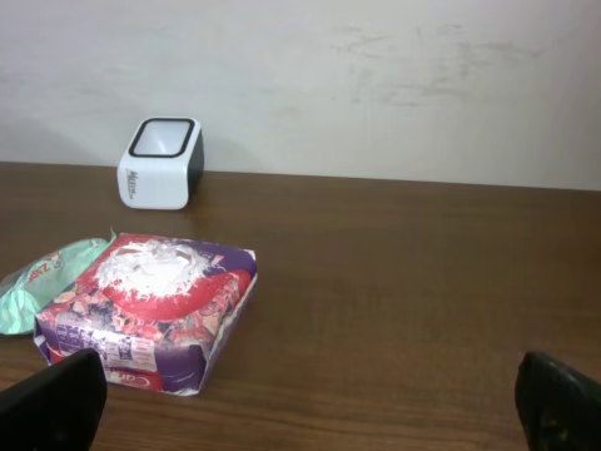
Operator: Measured only along the gripper's pointing direction, how far away from the fingertips is the green packet at <30, 287>? A rough figure will do.
Robot: 20 centimetres from the fingertips.
Operator: left or right of the gripper, the green packet at <30, 287>?
Robot: Left, judging by the image.
